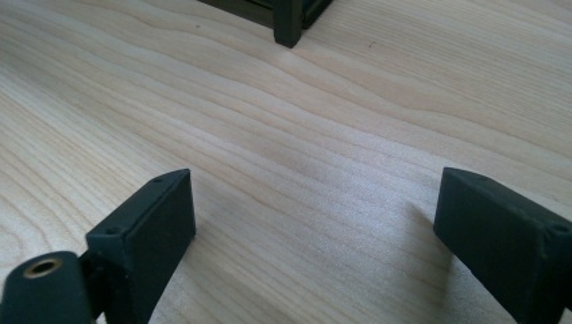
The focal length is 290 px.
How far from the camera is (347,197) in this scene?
0.10 m

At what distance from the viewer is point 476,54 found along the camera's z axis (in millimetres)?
139

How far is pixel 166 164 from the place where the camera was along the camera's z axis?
0.11m

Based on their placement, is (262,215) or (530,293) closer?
(530,293)

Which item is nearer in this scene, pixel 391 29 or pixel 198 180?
pixel 198 180

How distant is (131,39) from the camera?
0.15 metres

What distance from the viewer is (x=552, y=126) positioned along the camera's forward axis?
0.12m

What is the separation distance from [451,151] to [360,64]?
0.06 meters

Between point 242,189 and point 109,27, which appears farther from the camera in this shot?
point 109,27

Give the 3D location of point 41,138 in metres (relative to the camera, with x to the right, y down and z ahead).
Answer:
(-0.100, -0.010, 0.120)

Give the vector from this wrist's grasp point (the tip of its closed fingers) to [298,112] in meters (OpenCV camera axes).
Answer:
(-0.003, -0.029, 0.011)

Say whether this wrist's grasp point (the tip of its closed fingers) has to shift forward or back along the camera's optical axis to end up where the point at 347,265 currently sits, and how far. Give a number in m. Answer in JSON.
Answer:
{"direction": "back", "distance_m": 0.018}

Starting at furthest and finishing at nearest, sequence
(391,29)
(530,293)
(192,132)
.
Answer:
(391,29)
(192,132)
(530,293)

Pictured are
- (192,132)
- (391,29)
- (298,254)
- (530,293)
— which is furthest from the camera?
(391,29)

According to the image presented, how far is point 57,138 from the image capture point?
0.392 feet

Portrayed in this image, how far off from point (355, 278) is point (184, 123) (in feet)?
0.29

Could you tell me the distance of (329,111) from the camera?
12.4 cm

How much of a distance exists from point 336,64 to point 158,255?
111 millimetres

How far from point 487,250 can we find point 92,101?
0.503 feet

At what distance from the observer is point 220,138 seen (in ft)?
0.39

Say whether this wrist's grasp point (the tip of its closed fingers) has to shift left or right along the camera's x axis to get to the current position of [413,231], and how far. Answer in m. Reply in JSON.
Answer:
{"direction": "right", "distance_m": 0.035}

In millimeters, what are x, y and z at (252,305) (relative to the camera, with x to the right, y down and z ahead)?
(-10, 43, 89)

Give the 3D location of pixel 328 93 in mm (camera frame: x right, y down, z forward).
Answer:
(19, -30, 129)

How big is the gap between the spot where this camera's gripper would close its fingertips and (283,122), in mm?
28

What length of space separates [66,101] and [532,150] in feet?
0.64

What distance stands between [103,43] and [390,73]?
5.59 inches

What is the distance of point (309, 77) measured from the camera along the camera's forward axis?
0.13 metres
